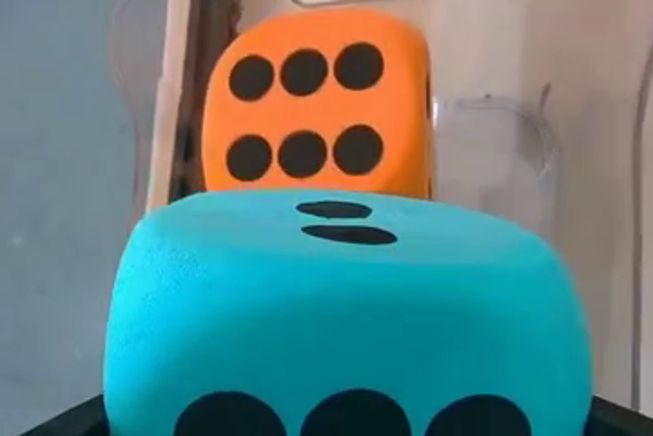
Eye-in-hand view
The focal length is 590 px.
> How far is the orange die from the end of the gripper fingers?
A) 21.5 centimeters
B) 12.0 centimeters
B)
